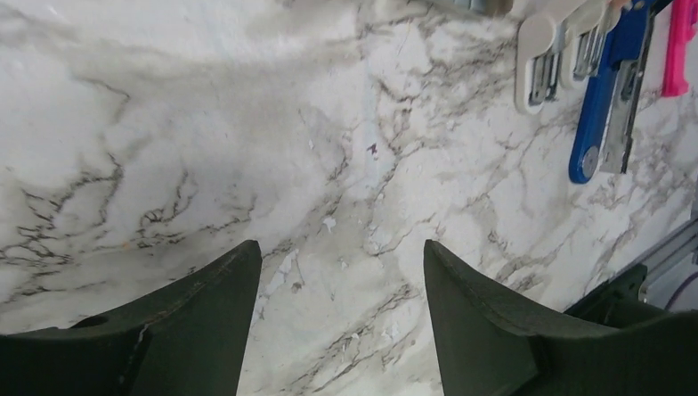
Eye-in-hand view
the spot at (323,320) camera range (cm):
21.8
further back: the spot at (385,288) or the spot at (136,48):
spot at (385,288)
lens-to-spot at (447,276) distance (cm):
10.8
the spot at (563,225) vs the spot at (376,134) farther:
spot at (563,225)
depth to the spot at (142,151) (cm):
15.1
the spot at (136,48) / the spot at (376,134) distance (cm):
11.7
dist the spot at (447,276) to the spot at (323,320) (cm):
12.7
